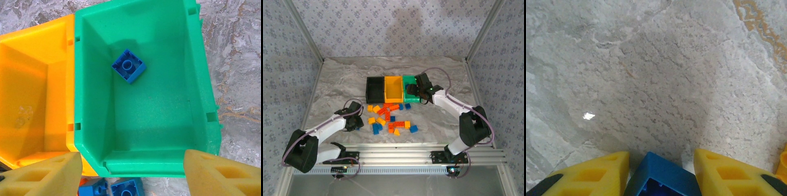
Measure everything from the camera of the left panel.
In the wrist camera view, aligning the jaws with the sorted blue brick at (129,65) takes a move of 0.1 inches to the left and 0.8 inches up.
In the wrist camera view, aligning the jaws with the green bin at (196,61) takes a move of 2.0 inches to the right and 1.8 inches up.
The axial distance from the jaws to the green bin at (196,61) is 2.2 inches.
